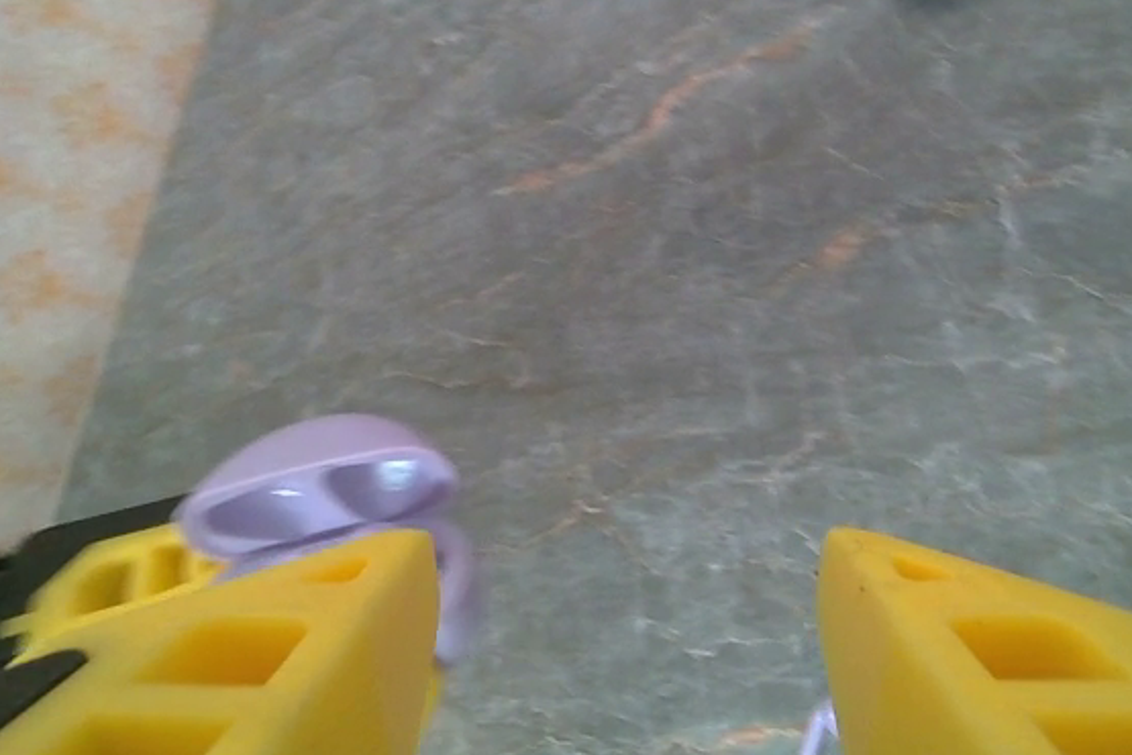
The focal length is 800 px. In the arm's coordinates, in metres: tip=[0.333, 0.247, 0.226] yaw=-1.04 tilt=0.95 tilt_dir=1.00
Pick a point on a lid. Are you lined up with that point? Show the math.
Lid: pixel (319, 476)
Spot straight below the gripper: (972, 562)
Error right in the picture ≈ -0.068 m
Error up in the picture ≈ 0.014 m
Picture right, in the arm's axes = (cos(yaw), sin(yaw)) = (cos(-1.04), sin(-1.04)) = (0.506, -0.862)
Picture up, in the arm's axes = (-sin(yaw), cos(yaw)) = (0.862, 0.506)
Move = error right × picture right + error up × picture up = -0.068 × (0.506, -0.862) + 0.014 × (0.862, 0.506) = (-0.022, 0.066) m
New position = tip + move = (0.333, 0.247) + (-0.022, 0.066) = (0.311, 0.313) m
Distance to move = √((-0.022)² + 0.066²) = 0.070 m
Lined up (within 0.02 m)? 0.070 ≥ 0.02, so no
